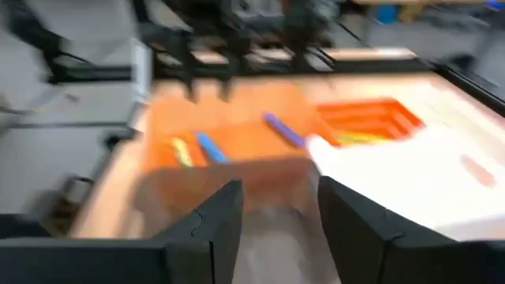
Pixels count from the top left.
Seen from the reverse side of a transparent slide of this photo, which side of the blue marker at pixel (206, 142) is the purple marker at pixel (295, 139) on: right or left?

left

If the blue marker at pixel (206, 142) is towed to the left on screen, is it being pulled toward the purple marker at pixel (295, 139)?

no

